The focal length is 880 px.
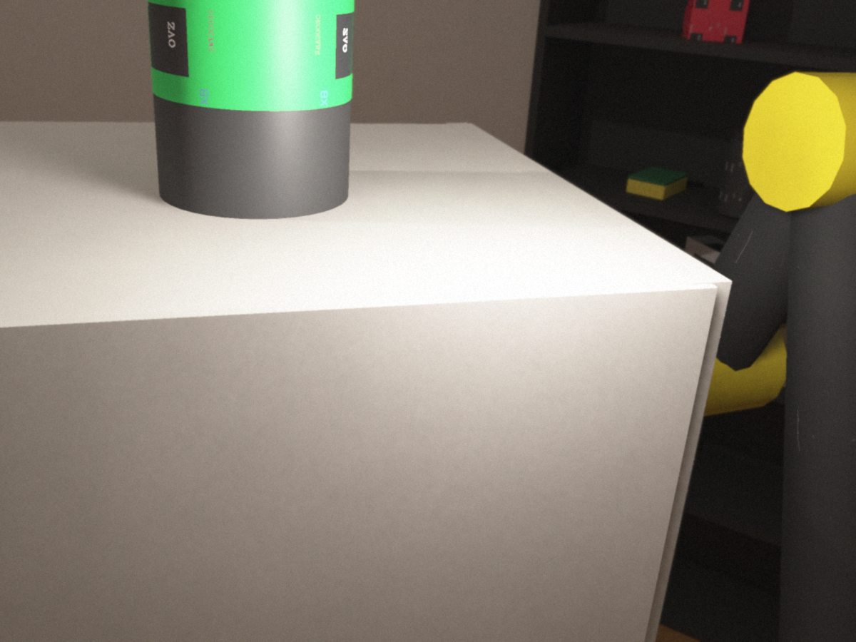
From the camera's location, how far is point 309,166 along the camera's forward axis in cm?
32.7

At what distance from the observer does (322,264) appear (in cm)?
28.5

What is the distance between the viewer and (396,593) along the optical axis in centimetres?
30.1

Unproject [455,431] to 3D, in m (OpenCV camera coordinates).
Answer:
(0.009, 0.036, 0.281)

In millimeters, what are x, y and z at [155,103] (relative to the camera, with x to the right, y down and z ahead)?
(-103, -82, 329)

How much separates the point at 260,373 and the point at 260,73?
0.11 m

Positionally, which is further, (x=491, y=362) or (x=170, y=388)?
(x=491, y=362)

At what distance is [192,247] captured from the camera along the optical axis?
0.961 feet

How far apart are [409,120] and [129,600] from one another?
9.771 feet

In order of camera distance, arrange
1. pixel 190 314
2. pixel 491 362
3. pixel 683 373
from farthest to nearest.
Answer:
pixel 683 373
pixel 491 362
pixel 190 314

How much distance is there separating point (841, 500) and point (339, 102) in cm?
28.7

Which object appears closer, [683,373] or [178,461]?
[178,461]

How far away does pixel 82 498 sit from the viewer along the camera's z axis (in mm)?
253

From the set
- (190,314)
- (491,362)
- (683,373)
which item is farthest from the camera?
(683,373)

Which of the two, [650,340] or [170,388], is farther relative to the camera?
[650,340]

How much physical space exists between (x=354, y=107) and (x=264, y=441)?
2928mm

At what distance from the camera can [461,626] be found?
31.6 centimetres

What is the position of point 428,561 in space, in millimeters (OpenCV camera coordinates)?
(0, 82, 300)

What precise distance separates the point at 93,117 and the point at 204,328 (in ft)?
9.60

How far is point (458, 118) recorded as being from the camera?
317.8cm

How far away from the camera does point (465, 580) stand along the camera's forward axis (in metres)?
0.31

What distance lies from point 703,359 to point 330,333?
13.4cm

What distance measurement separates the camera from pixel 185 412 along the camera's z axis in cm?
25.1
